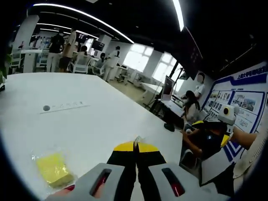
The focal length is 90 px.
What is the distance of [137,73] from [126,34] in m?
2.58

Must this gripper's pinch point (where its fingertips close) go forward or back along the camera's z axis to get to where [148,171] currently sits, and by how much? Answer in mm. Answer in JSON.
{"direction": "back", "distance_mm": 77}

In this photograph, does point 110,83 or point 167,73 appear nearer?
point 110,83

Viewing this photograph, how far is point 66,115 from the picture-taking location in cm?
30.7

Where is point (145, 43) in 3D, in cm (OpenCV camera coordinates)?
(63.2, -353.7, 463.2)

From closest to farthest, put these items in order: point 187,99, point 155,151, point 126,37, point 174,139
point 155,151, point 174,139, point 187,99, point 126,37

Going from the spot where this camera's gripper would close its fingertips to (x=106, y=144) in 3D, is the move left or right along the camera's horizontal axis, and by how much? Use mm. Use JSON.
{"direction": "left", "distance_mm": 107}

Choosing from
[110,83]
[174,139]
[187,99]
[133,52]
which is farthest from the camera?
[133,52]

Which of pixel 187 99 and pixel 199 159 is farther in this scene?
pixel 187 99

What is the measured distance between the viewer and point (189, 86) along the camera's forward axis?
387.5cm

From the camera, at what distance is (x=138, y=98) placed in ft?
11.81

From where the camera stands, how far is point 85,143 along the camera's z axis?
9.84 inches

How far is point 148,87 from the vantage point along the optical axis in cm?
216.7

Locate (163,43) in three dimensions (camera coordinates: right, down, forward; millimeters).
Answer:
(1439, -2940, 3740)

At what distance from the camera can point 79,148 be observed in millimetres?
218

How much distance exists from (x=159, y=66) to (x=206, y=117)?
4.03 meters

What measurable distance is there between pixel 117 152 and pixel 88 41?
7473 millimetres

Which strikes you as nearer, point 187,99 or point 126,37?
point 187,99

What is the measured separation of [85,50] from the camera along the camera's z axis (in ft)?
6.58

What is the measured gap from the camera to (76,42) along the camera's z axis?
7.190ft

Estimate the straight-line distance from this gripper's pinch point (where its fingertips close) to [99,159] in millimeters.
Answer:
208

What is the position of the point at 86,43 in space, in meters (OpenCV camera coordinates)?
(-3.709, -4.316, 4.878)

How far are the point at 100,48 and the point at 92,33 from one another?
3810 mm

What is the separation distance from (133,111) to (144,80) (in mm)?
4543

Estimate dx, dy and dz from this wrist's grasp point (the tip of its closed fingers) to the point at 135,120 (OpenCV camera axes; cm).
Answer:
(0.1, 7.2, 42.9)

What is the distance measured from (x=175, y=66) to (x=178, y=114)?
1.706 feet

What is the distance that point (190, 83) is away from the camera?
384.3cm
